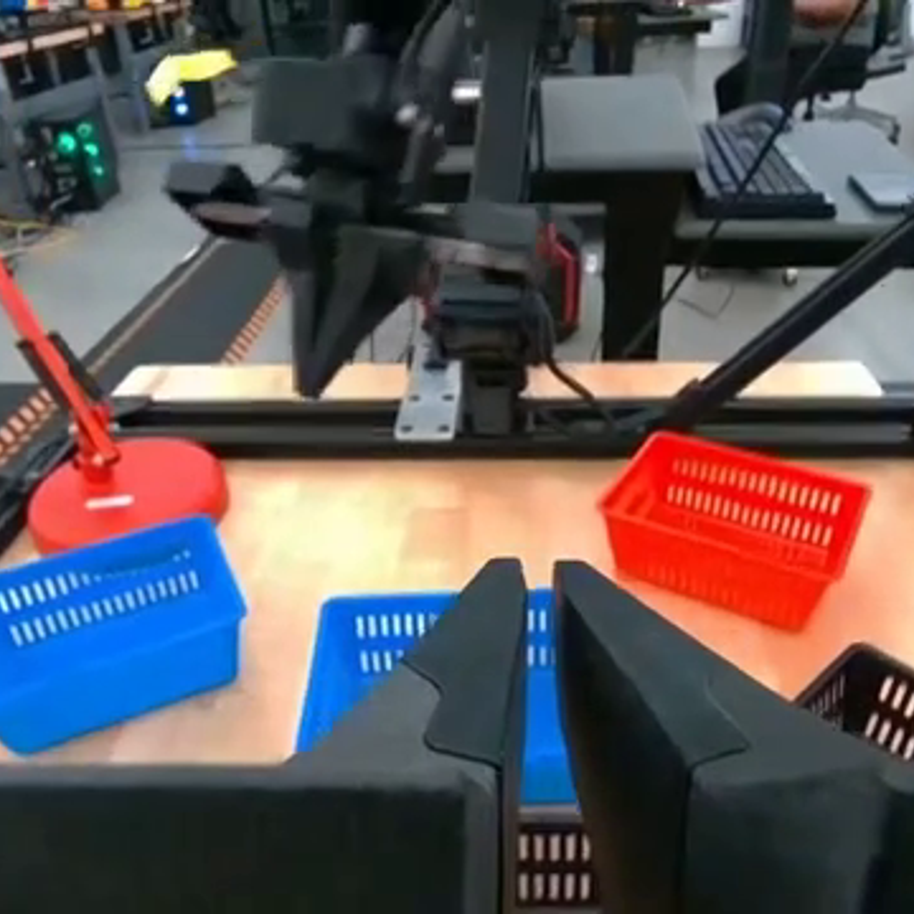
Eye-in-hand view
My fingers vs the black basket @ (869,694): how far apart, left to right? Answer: Right by 20.1 cm
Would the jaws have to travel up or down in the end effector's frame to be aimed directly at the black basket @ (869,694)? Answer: Down
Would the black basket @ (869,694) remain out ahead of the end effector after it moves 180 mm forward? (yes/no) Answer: Yes
